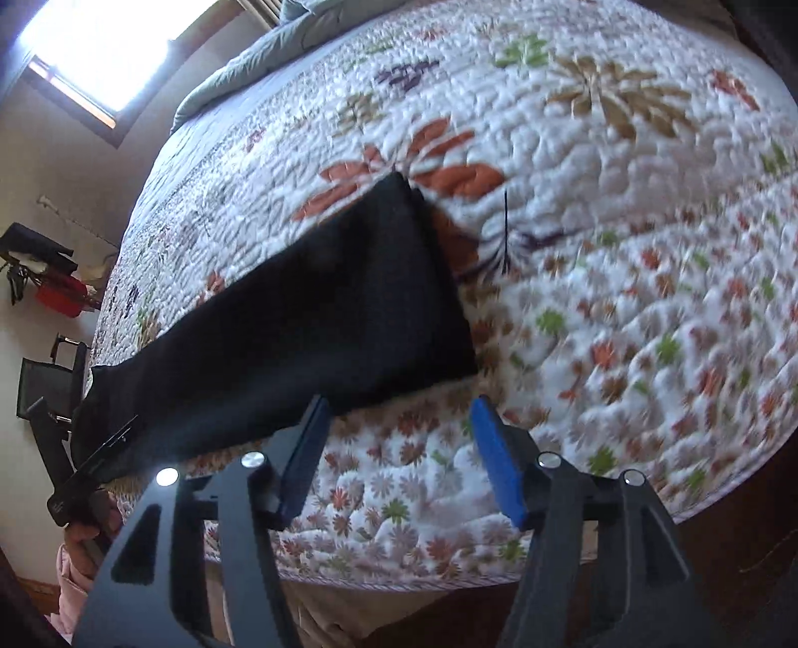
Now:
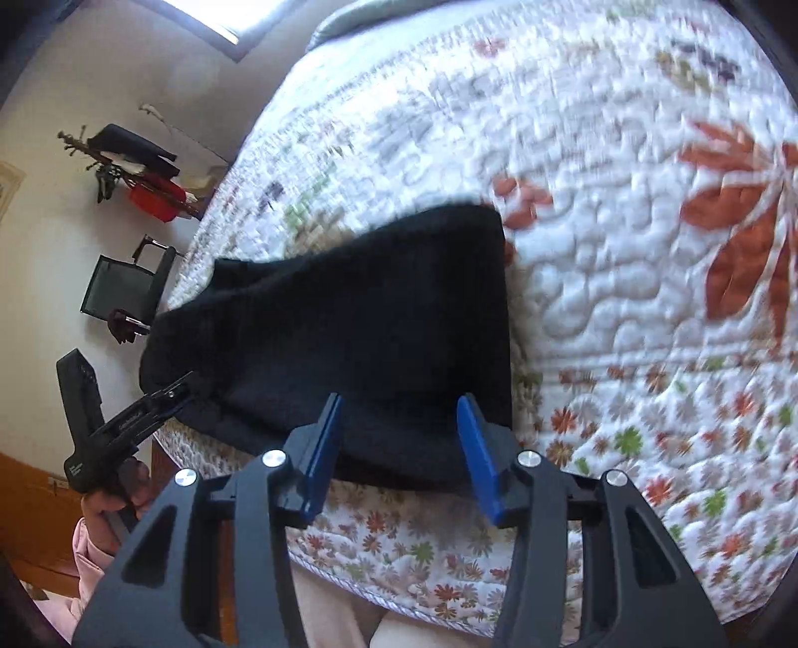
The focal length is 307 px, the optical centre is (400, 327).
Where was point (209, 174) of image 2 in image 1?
[103, 263]
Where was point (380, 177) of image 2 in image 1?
[173, 283]
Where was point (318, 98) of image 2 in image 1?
[167, 194]
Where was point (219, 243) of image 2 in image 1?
[108, 339]
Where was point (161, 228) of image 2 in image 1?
[70, 324]
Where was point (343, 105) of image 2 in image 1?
[175, 207]
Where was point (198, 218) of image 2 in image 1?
[98, 312]
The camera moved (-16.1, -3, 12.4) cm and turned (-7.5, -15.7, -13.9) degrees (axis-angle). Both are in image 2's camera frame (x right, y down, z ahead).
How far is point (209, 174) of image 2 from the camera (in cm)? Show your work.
In image 1: (103, 263)
Lens distortion: too large to triangulate
Estimated depth ≈ 194.7 cm
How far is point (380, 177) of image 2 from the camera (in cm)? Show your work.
In image 1: (173, 283)
Lens distortion: too large to triangulate
Estimated depth ≈ 25.2 cm
